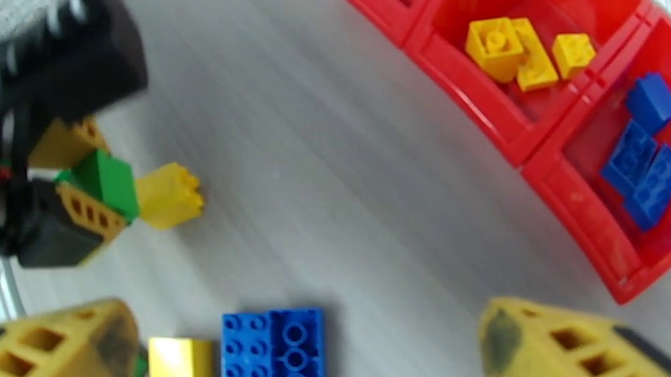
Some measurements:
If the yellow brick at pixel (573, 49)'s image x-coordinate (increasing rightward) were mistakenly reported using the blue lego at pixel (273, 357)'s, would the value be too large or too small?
Too small.

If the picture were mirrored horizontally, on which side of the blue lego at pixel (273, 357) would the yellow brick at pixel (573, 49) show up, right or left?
Left.

